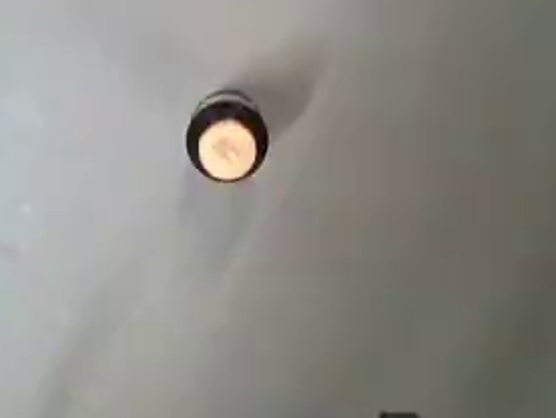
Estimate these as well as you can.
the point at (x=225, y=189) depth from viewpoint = 50 centimetres
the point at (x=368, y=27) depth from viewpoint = 48 centimetres
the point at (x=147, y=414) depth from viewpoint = 53 centimetres
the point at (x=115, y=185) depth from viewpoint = 49 centimetres
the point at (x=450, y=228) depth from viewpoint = 51 centimetres
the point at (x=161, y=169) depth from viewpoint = 49 centimetres
